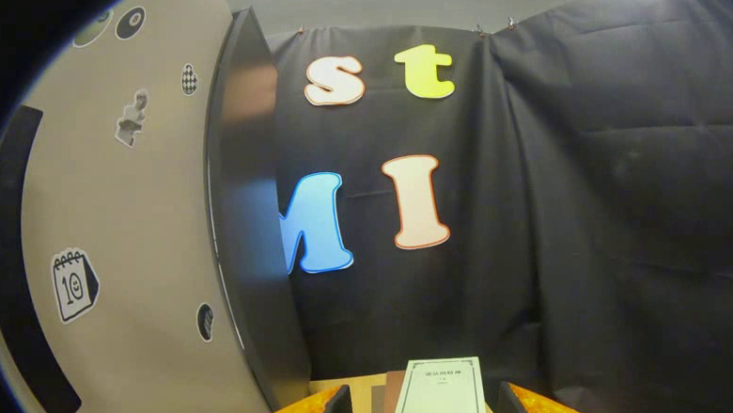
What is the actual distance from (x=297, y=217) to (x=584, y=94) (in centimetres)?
87.0

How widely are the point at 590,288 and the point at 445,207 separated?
48.9 cm

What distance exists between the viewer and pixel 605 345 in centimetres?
49.9

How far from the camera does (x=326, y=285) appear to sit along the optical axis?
81.9 centimetres

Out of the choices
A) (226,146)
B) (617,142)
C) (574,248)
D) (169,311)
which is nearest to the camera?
(169,311)

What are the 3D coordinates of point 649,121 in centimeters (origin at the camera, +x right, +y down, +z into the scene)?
(61.5, -27.8, 43.4)

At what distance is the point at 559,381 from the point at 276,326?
30.90 inches

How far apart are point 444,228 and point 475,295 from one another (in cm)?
25.5

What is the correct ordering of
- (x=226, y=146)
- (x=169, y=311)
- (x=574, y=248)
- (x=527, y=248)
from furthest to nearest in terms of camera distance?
1. (x=527, y=248)
2. (x=574, y=248)
3. (x=226, y=146)
4. (x=169, y=311)

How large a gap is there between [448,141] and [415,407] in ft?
2.665

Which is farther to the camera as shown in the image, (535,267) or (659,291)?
(535,267)

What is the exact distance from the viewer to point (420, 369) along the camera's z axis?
0.519 metres

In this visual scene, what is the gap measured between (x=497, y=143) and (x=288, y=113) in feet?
2.123

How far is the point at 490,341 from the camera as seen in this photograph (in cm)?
78.7

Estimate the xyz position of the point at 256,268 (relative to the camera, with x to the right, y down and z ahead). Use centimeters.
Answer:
(-18.2, 10.4, 45.4)

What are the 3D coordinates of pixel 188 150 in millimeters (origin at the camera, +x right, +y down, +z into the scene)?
(-206, -82, 296)

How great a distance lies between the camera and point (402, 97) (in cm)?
91.5

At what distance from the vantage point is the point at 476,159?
876 millimetres

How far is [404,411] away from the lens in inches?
15.54

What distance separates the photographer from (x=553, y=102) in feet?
2.308

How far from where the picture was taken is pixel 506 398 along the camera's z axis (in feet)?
0.328

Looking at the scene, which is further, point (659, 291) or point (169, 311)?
point (659, 291)
